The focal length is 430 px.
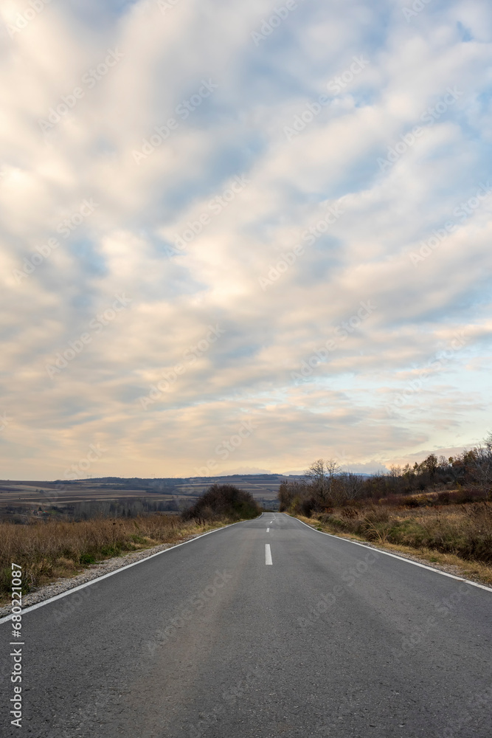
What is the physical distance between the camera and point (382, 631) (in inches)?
200

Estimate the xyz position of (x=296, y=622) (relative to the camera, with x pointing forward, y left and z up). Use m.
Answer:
(5.46, -0.64, -3.25)

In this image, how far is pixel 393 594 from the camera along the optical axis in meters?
7.00

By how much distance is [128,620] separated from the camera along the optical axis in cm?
550

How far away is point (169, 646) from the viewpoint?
180 inches

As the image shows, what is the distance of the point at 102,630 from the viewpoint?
5.09 m

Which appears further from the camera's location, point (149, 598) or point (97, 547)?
point (97, 547)

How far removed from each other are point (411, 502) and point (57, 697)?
179ft

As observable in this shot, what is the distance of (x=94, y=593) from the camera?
7.05m

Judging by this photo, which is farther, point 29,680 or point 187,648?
point 187,648

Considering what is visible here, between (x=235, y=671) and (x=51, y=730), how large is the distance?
163cm

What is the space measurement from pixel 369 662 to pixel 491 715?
3.94 ft

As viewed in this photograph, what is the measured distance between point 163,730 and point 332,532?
22.7 meters

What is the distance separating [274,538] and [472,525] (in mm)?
8443

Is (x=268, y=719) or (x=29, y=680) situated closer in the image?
(x=268, y=719)

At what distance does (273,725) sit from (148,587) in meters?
5.11

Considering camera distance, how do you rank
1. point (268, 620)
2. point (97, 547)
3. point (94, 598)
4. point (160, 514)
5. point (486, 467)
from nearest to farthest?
point (268, 620) → point (94, 598) → point (97, 547) → point (160, 514) → point (486, 467)

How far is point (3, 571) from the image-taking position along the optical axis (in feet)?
25.8

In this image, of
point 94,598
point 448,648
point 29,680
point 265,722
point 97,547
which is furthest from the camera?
point 97,547

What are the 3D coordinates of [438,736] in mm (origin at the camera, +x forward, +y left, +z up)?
(2789, -1259, -2404)

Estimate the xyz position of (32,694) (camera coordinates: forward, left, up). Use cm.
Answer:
(344, 172, -262)

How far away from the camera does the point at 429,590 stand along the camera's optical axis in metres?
7.33

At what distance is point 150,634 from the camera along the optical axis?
4.96 metres
